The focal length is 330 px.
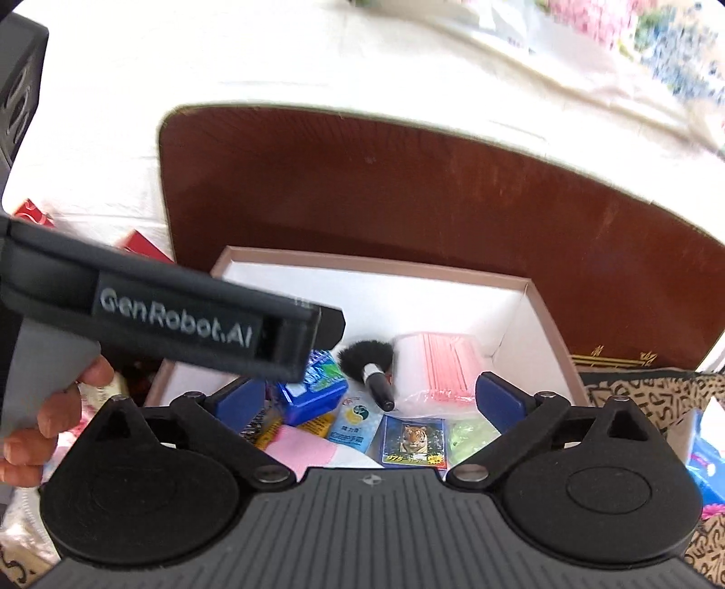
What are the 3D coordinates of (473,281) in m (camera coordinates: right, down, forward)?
(0.097, -0.012, 0.313)

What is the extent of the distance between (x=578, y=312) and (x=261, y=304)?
374 millimetres

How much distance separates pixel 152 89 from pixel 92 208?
18.0 cm

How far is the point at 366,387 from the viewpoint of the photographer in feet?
0.971

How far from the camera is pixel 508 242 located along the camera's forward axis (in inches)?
11.75

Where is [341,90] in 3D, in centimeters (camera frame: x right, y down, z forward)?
(-2.5, -16.8, 24.4)

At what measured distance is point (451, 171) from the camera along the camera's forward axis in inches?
10.37

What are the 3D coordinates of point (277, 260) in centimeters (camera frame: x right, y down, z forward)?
(-8.5, -3.0, 29.6)

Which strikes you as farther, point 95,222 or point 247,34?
point 95,222

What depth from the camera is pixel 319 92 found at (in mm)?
244

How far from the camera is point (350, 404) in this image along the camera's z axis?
0.296 metres

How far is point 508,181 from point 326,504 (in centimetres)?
28.2

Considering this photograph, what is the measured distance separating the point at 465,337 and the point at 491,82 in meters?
0.255

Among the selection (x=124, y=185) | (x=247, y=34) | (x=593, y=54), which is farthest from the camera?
(x=124, y=185)

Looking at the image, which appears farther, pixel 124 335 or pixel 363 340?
pixel 363 340

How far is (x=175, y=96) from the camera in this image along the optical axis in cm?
23.7

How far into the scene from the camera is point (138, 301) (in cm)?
6.2

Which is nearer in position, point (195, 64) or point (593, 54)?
point (593, 54)

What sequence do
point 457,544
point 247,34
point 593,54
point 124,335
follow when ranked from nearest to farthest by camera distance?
point 457,544 < point 124,335 < point 593,54 < point 247,34

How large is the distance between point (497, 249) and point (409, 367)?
5.48 inches

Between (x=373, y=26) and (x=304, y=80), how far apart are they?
0.243 feet

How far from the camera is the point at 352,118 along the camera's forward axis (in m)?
0.242

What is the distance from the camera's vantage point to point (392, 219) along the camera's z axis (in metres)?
0.295
